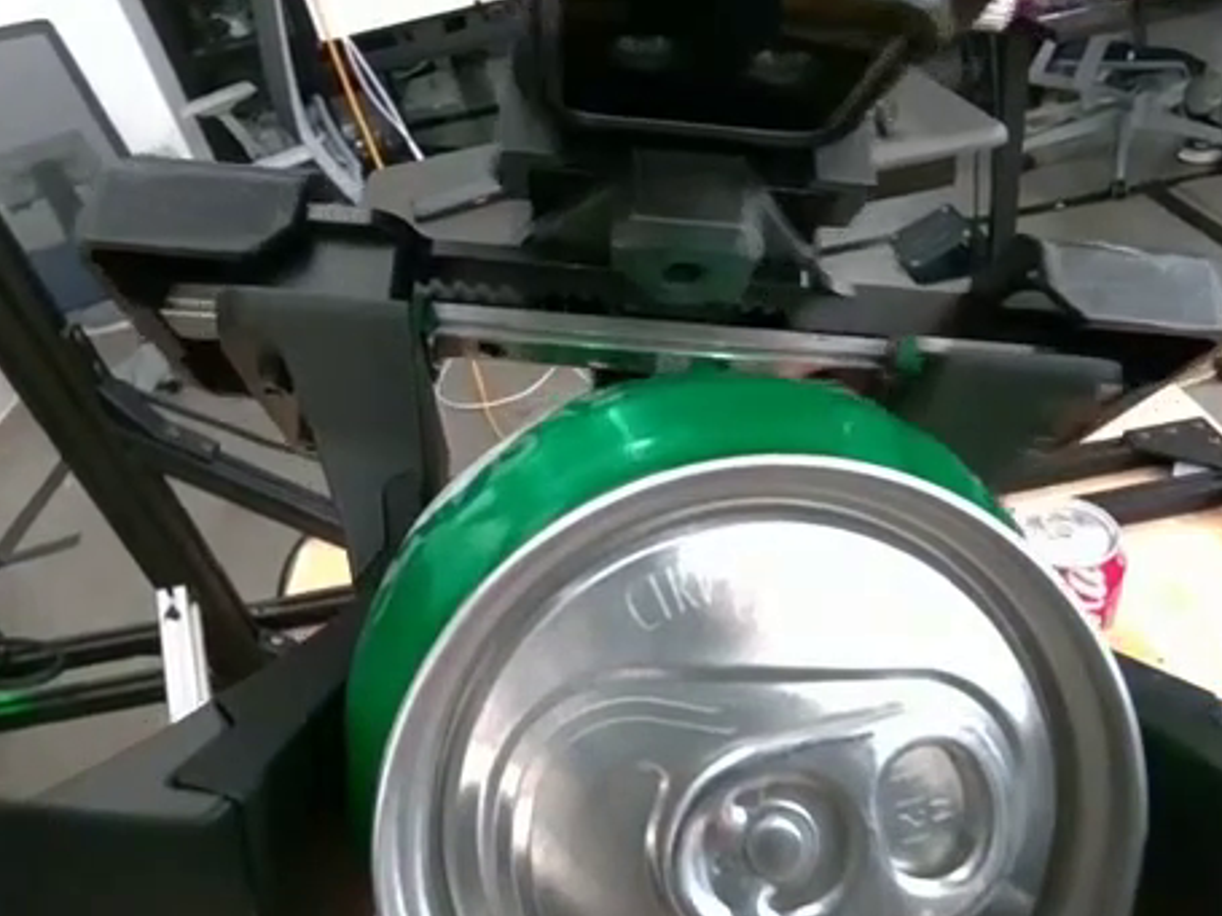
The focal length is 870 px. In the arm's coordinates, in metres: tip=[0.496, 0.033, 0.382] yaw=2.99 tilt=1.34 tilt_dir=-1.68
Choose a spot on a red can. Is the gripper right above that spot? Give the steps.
Red can: pixel (1070, 527)
Spot straight below the gripper: (707, 622)
Offset right in the image ≈ 0.184 m
Offset up in the image ≈ 0.287 m
Image right, in the arm's axes = (cos(yaw), sin(yaw)) = (cos(2.99), sin(2.99)) = (-0.989, 0.151)
Image up, in the arm's axes = (-sin(yaw), cos(yaw)) = (-0.151, -0.989)
Move = offset right × image right + offset up × image up = 0.184 × (-0.989, 0.151) + 0.287 × (-0.151, -0.989) = (-0.225, -0.256) m
New position = tip + move = (0.496, 0.033) + (-0.225, -0.256) = (0.271, -0.223) m
Distance to move = √((-0.225)² + (-0.256)²) = 0.341 m
Lined up (within 0.02 m)? 0.341 ≥ 0.02, so no
